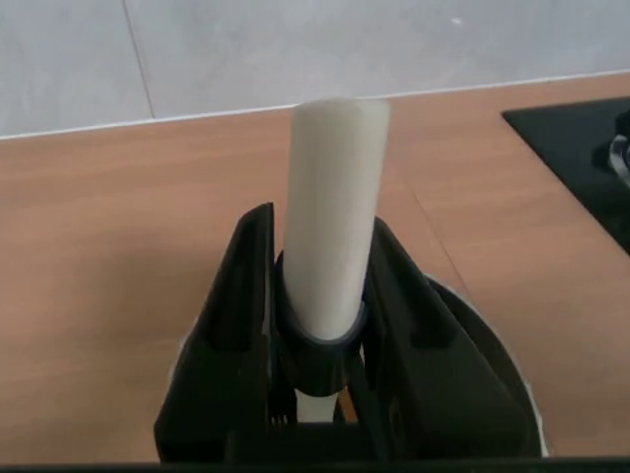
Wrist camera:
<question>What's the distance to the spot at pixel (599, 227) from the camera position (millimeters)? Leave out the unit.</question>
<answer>448</answer>
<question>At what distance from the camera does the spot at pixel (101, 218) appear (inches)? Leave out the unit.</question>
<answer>18.8</answer>
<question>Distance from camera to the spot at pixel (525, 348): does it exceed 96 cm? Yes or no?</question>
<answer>No.</answer>
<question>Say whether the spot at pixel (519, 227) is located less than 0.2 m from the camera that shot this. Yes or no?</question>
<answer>No.</answer>
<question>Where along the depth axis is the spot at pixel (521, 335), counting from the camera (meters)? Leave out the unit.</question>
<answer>0.416</answer>
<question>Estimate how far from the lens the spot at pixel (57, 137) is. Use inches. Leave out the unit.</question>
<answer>22.2</answer>
